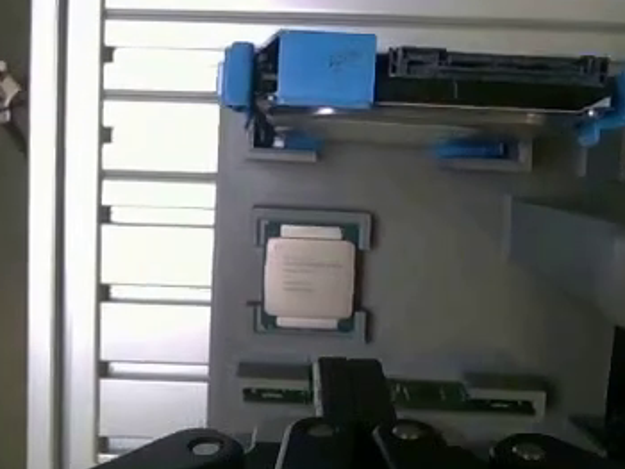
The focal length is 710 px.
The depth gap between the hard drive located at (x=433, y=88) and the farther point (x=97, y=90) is 15.0 centimeters.
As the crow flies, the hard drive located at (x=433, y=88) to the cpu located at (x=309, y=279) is 15.8 centimeters.
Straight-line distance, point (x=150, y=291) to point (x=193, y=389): 5.4 centimeters.
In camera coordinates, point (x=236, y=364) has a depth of 35.0 centimeters.
